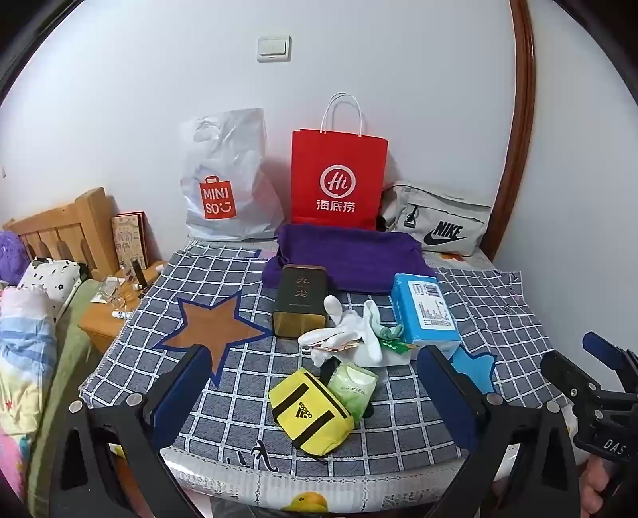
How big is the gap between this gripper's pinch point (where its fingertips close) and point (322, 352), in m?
0.22

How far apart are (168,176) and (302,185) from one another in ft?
1.51

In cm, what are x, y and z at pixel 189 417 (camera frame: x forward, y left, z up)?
(24.8, 16.2, -18.2)

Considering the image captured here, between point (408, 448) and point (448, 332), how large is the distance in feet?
0.60

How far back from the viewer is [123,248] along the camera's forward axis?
2.359 feet

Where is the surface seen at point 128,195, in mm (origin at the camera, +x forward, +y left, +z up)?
(662, 672, 294)

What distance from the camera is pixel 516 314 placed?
1.434 feet

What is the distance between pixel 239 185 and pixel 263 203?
3.11 inches

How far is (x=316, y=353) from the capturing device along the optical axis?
1.110 feet

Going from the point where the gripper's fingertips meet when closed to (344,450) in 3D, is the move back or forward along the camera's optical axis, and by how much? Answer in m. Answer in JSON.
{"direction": "forward", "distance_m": 0.112}

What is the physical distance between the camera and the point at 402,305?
0.39 meters

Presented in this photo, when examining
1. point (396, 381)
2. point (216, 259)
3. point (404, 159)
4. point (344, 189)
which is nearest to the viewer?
point (396, 381)

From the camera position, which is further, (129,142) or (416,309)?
(129,142)

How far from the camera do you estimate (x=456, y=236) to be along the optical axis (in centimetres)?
60.2

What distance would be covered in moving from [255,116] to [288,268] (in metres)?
0.33

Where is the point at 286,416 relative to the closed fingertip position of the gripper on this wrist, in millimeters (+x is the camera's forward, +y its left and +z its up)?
(126, 33, -131)

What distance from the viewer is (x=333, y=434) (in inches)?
8.95

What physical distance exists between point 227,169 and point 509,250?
909 millimetres

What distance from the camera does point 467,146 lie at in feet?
1.91

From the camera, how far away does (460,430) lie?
2.50 inches

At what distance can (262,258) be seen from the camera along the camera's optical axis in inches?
21.47

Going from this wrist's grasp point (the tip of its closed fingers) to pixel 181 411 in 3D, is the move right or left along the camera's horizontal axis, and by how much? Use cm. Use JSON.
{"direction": "left", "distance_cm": 5.1}

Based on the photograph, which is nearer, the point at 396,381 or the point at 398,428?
the point at 398,428

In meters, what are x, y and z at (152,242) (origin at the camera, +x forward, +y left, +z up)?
(0.779, 0.616, 0.133)

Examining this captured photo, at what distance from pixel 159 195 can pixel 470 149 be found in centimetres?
103.2

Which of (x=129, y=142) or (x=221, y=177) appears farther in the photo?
(x=129, y=142)

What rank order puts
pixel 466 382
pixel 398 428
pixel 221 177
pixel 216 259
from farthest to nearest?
1. pixel 216 259
2. pixel 221 177
3. pixel 398 428
4. pixel 466 382
